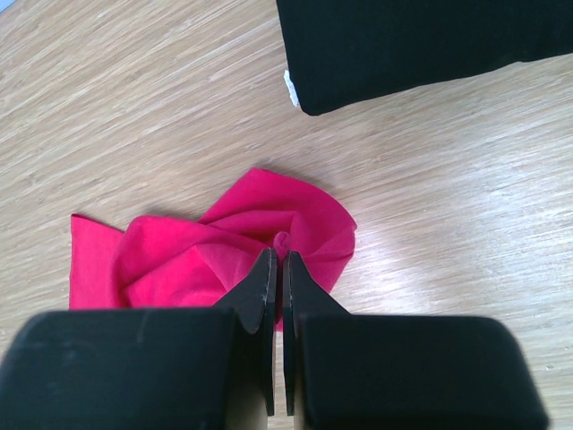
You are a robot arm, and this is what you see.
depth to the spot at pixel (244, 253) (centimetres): 29.5
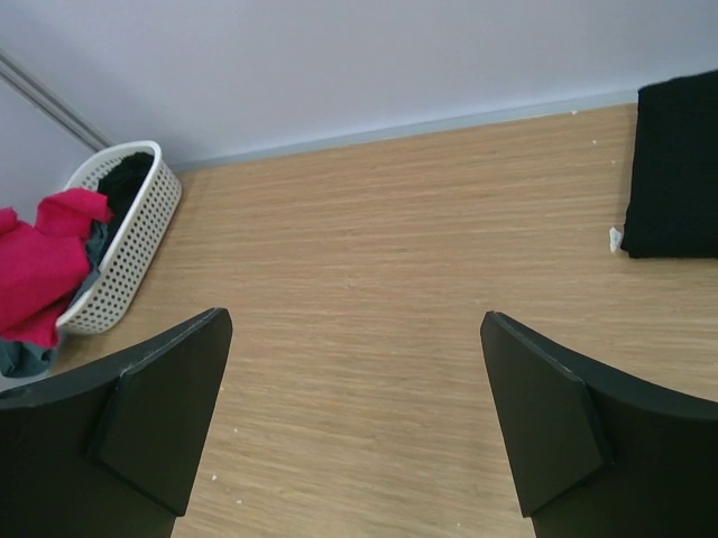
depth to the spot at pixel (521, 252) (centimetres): 47.4
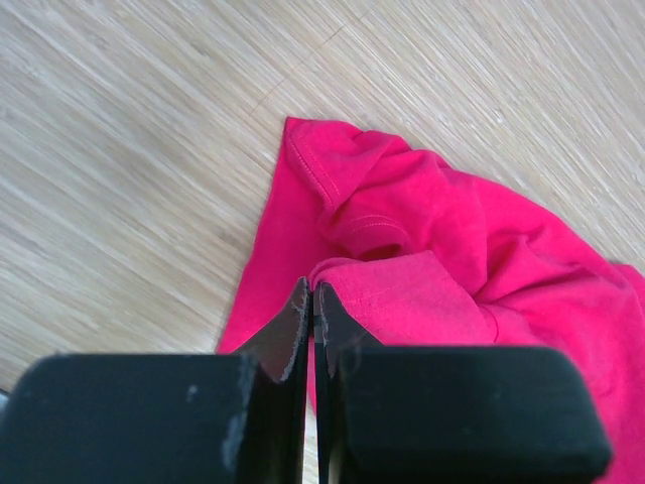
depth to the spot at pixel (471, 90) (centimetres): 33.7
